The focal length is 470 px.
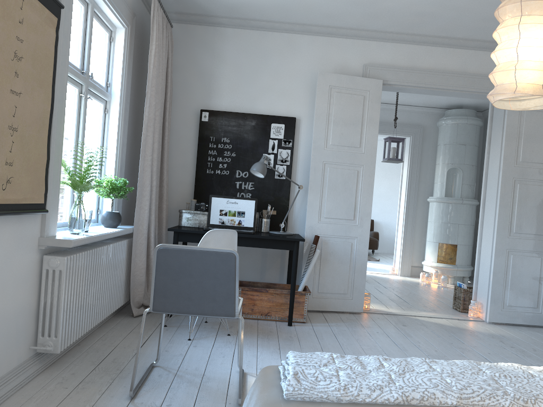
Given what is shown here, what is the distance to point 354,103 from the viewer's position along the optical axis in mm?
4620

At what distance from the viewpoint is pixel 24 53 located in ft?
7.18

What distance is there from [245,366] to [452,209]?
5290mm

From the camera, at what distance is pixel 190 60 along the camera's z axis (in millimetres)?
4687

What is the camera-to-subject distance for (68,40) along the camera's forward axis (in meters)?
2.70

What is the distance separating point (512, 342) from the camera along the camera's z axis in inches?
162

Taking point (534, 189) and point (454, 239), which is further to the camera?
point (454, 239)

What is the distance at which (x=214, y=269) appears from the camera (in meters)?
2.36

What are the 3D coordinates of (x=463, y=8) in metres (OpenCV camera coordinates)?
(1.63, -1.73, 3.99)

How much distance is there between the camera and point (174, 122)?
4698 mm

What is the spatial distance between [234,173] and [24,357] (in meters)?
2.62

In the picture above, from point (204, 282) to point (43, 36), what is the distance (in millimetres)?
1481

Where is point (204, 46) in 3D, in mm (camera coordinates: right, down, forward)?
(-664, -1654, 4689)

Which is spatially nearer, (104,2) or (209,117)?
(104,2)

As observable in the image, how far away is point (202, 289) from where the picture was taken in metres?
2.38

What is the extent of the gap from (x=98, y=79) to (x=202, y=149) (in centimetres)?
128

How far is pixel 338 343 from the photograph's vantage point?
143 inches

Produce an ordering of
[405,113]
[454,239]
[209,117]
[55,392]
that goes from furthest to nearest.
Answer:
1. [405,113]
2. [454,239]
3. [209,117]
4. [55,392]

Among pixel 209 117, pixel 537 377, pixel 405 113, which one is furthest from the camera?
pixel 405 113

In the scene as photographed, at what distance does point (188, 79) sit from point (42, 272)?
8.86 ft

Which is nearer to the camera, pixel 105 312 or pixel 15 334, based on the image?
pixel 15 334

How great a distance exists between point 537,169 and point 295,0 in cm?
290

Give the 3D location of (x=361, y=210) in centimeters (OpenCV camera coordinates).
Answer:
(90, -2, 467)
